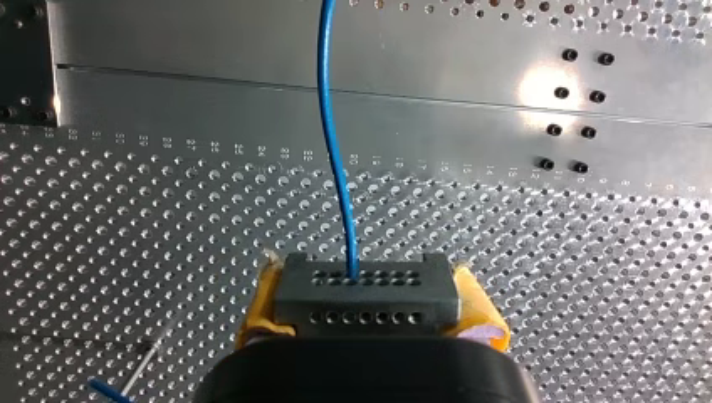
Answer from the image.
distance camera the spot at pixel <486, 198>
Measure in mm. approximately 454 millimeters
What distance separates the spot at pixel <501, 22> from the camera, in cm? approximately 40.4 centimeters
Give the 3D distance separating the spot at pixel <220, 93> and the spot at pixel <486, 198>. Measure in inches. approximately 9.7 inches
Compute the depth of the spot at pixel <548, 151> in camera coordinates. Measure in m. approximately 0.437 meters
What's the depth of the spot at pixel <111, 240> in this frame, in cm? approximately 46.2 centimeters
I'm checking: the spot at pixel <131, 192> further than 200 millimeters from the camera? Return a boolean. true
